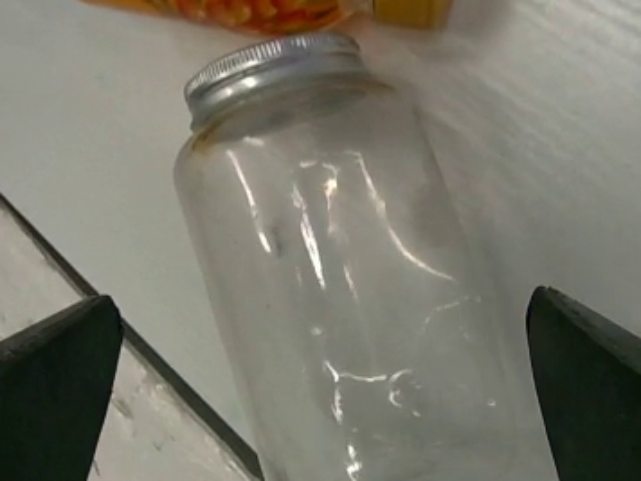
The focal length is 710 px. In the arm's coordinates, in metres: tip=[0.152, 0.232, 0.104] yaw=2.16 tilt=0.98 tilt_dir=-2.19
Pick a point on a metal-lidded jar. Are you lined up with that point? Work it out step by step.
Metal-lidded jar: at (357, 326)
Spot straight below the gripper: (430, 284)
Offset right in the image: about -0.014 m
Offset up in the image: about -0.011 m
Image right, in the arm's axes = (cos(yaw), sin(yaw)) = (cos(2.16), sin(2.16)) = (-0.556, 0.831)
Image up, in the arm's axes = (-sin(yaw), cos(yaw)) = (-0.831, -0.556)
Move = offset right * image right + offset up * image up = -0.014 * (-0.556, 0.831) + (-0.011) * (-0.831, -0.556) = (0.017, -0.006) m
New position = tip + move = (0.152, 0.232) + (0.017, -0.006) = (0.169, 0.226) m
Length of the move = sqrt(0.017^2 + (-0.006)^2) = 0.018 m
Lined up (within 0.02 m)? 0.018 < 0.02, so yes
